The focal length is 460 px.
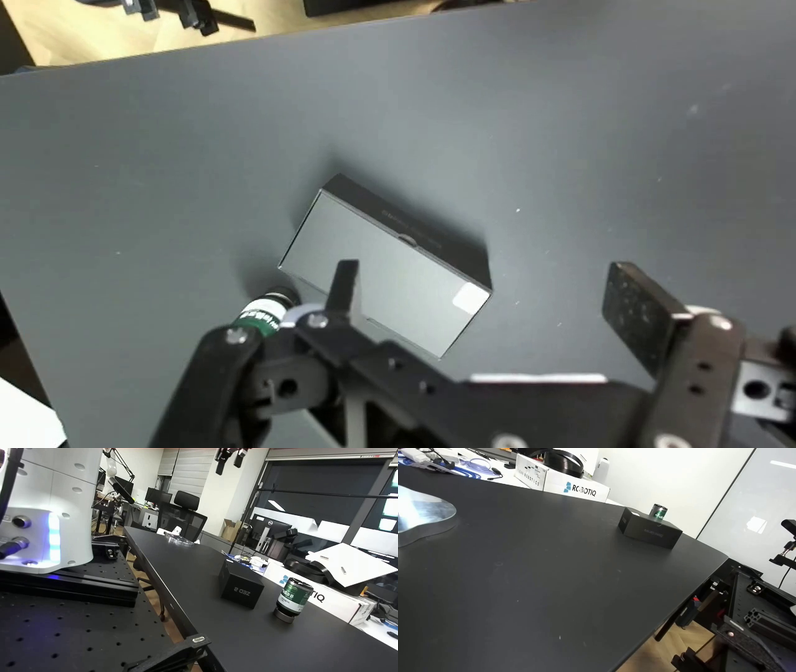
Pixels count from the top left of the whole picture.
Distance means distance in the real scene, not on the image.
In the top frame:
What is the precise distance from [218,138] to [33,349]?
17.55 inches

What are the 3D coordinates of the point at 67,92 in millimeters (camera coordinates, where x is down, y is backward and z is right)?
(-153, -522, -381)

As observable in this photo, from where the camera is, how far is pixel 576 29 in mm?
442

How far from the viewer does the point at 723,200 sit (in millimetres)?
479

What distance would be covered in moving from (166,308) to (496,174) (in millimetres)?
458

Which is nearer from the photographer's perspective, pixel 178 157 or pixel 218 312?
pixel 178 157

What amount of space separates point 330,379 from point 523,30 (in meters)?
0.432

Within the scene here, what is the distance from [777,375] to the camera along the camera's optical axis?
0.362 ft

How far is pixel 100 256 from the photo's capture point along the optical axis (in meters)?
0.590

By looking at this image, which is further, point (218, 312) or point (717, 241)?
point (218, 312)

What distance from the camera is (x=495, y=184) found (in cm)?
49.9

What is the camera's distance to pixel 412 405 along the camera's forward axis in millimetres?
80

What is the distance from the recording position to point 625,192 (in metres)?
0.486

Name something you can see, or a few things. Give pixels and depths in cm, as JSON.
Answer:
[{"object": "jar", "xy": [259, 313], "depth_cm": 49.9}, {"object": "black oblong box", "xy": [380, 261], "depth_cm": 45.6}]

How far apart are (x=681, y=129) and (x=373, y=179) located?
12.61 inches

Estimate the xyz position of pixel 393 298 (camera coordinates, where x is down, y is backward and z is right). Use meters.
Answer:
(0.074, -0.468, -0.008)

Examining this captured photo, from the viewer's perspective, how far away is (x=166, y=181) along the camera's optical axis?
0.543 m

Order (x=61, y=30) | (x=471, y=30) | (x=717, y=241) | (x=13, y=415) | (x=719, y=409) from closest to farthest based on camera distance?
(x=719, y=409)
(x=471, y=30)
(x=717, y=241)
(x=13, y=415)
(x=61, y=30)
